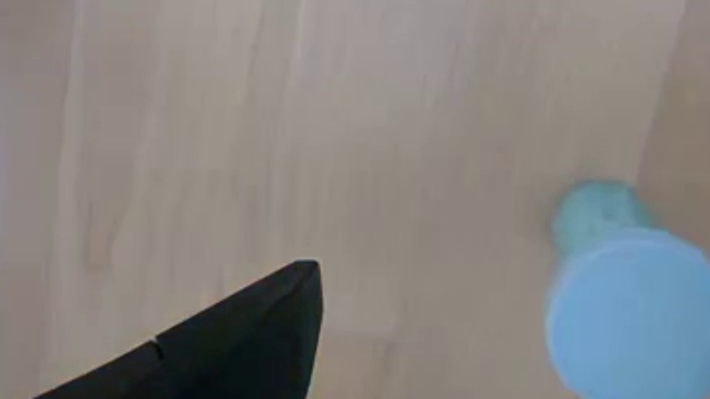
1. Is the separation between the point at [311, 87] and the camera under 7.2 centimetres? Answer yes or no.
no
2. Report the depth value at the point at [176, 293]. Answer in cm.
17.6 centimetres
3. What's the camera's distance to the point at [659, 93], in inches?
5.3 inches
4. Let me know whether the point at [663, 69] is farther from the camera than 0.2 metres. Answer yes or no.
no
